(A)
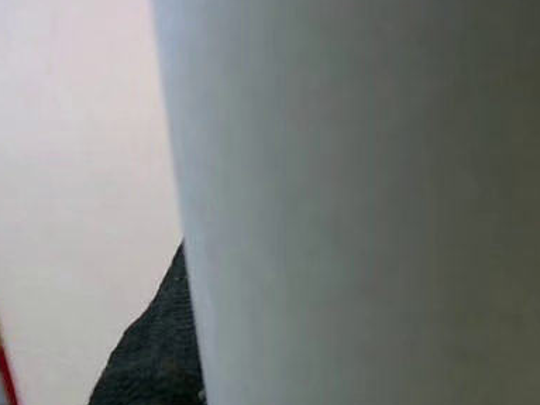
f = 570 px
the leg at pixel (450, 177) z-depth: 4.6 centimetres
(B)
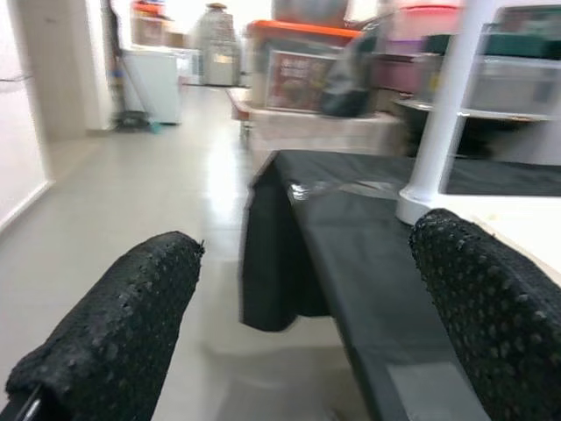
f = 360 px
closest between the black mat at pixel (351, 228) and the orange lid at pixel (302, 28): The black mat
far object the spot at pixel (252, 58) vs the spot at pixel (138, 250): The spot at pixel (252, 58)
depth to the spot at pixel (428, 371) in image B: 25.3 centimetres
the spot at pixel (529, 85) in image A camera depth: 4.2 centimetres
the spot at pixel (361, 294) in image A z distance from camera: 5.2 centimetres
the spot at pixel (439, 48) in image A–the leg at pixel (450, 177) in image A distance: 1.0 centimetres
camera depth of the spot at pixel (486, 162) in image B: 79.2 centimetres
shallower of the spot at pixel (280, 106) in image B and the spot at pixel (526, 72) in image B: The spot at pixel (526, 72) in image B
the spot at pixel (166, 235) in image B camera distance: 9.2 centimetres
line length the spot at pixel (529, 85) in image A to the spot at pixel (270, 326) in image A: 3.3 centimetres
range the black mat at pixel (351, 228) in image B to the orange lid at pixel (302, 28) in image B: 87.2 centimetres
